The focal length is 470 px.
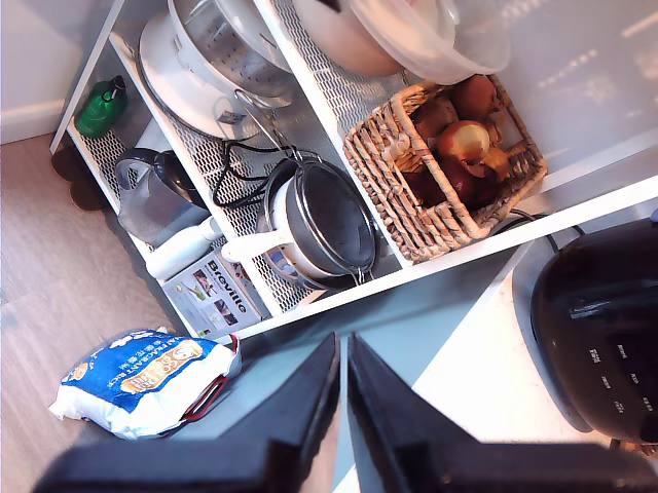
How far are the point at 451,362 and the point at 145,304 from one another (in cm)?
95.3

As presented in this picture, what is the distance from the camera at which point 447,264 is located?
58.1 cm

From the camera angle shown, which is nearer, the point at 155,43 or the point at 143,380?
the point at 155,43

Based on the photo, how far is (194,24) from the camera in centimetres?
71.6

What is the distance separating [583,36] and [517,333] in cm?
42.6

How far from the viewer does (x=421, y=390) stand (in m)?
0.428

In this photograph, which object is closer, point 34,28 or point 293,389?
point 293,389

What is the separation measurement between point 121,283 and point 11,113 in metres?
0.448

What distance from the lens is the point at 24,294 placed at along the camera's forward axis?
1.044 metres

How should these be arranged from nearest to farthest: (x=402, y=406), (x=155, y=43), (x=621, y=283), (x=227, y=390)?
(x=402, y=406) → (x=621, y=283) → (x=155, y=43) → (x=227, y=390)

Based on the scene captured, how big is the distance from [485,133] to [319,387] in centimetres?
61.2

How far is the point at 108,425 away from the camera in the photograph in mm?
885

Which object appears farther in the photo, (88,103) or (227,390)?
(88,103)

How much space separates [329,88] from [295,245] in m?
0.256

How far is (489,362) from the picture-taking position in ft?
1.651

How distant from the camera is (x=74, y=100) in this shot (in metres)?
0.991

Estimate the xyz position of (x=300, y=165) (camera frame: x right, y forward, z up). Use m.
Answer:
(-0.058, 0.780, 0.135)

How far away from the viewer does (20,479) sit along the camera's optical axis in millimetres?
929

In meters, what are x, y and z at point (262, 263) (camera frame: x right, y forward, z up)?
(-0.135, 0.871, -0.031)

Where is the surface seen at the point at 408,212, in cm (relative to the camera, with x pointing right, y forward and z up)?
(8.9, 56.4, 4.2)

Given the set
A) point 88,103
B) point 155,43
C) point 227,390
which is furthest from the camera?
point 88,103

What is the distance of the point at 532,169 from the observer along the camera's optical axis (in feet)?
2.396

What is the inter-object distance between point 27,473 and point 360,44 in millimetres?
1029
